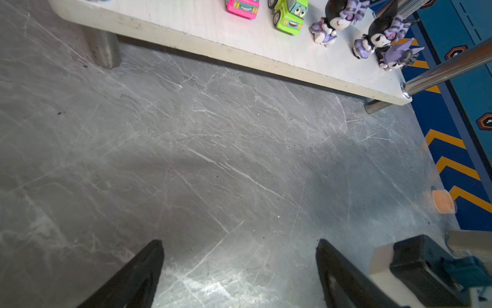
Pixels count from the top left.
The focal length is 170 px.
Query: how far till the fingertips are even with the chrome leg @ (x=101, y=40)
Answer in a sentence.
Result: The forward distance from the fingertips along the gripper's axis to the chrome leg @ (x=101, y=40) is 9.5 cm.
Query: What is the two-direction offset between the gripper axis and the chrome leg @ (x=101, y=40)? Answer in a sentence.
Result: Move the gripper 10.9 cm to the left and 10.0 cm up.
